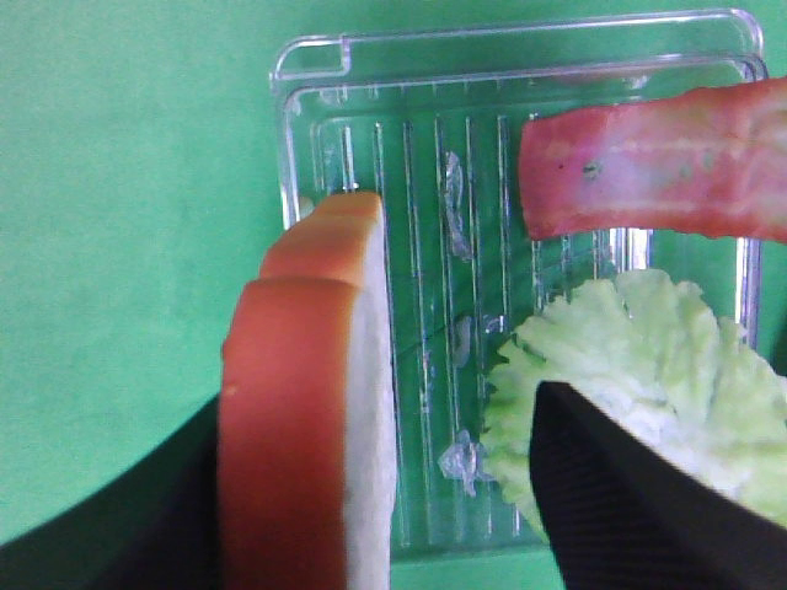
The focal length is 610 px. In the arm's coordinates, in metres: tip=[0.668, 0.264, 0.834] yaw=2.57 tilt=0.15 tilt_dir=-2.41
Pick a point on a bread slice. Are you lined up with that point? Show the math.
Bread slice: at (308, 417)
Where the gripper would land: (374, 295)
Gap right in the image ≈ -0.014 m
Gap up in the image ≈ 0.016 m (measured in the arm's xy plane; from this camera angle, the point appears below the landing spot)
Image right, in the arm's axes = (cos(yaw), sin(yaw)) = (cos(2.57), sin(2.57)) = (-0.841, 0.541)
Image up, in the arm's axes = (-sin(yaw), cos(yaw)) = (-0.541, -0.841)
Move = gap right · image right + gap up · image up = -0.014 · (-0.841, 0.541) + 0.016 · (-0.541, -0.841) = (0.003, -0.021) m
Goal = tip + move = (0.668, 0.264) + (0.003, -0.021) = (0.671, 0.243) m
Length of the move = √(0.003² + (-0.021)²) = 0.021 m
Lined up (within 0.02 m)? 0.021 ≥ 0.02, so no
